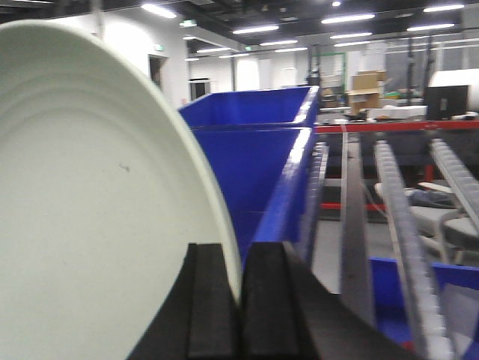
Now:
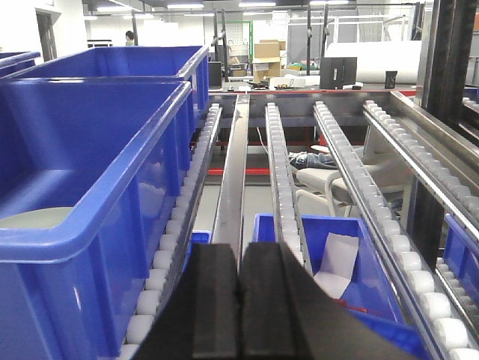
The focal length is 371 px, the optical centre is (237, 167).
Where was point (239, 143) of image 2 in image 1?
[354, 186]
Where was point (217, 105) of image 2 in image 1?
[323, 144]
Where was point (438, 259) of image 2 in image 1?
out of view
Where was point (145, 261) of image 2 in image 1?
hidden
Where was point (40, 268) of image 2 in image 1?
hidden
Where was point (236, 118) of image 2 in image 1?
[348, 158]
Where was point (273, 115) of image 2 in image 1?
[386, 155]
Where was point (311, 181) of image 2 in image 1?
[420, 220]
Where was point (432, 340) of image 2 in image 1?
out of view
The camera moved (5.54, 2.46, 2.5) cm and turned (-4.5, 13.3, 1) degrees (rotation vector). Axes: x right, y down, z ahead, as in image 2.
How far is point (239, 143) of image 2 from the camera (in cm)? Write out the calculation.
Match in image 1: (354, 186)
Lens distortion: small
With the camera's turn undone = (354, 186) rotated by (4.5, -13.3, -1) degrees = (264, 155)
Shift in x = 264 - 239 = 25 px
Pixels from centre = 264 - 237 = 27 px
Depth = (focal length * move right - pixels from centre * move ahead) / shift = (371 * 5.54 - 27 * 2.5) / 25 = (2055.34 - 67.5) / 25 = 1987.84 / 25 = 79.5 cm
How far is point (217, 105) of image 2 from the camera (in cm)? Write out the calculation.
Match in image 1: (323, 144)
Lens distortion: small
With the camera's turn undone = (323, 144) rotated by (4.5, -13.3, -1) degrees = (235, 115)
Shift in x = 235 - 217 = 18 px
Pixels from centre = 235 - 237 = -2 px
Depth = (focal length * move right - pixels from centre * move ahead) / shift = (371 * 5.54 - (-2) * 2.5) / 18 = (2055.34 - (-5)) / 18 = 2060.34 / 18 = 114.5 cm
